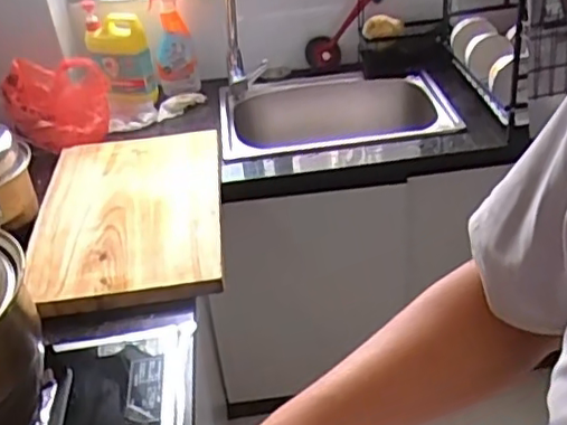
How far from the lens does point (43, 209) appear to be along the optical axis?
4.017 feet

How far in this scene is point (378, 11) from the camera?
5.833ft

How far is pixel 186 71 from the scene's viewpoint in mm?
1710

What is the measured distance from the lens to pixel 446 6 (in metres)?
1.734

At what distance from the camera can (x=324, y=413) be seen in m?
0.454

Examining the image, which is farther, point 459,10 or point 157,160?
point 459,10

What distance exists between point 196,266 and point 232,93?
69.1 centimetres

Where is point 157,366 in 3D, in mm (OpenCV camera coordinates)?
(-173, 212, 947)

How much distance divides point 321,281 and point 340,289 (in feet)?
0.219

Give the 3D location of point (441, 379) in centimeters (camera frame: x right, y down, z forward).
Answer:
(11.3, 12.0, 47.9)

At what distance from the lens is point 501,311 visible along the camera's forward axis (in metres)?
0.454

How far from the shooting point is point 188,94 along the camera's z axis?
171.4 centimetres

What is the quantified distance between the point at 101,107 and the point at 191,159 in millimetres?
258

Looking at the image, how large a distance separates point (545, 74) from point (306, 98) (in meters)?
0.685

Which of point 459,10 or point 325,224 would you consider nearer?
point 325,224

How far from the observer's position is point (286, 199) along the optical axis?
4.662ft

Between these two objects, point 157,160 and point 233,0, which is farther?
point 233,0

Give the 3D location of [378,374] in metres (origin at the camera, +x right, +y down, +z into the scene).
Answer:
(0.067, 0.113, 0.472)

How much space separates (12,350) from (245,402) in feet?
3.806

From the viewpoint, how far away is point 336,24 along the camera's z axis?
2.081 metres

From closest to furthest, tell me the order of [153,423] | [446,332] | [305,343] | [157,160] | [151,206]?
[446,332] < [153,423] < [151,206] < [157,160] < [305,343]

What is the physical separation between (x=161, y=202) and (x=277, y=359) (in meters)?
0.606

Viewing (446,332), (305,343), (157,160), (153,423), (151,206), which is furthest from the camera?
(305,343)
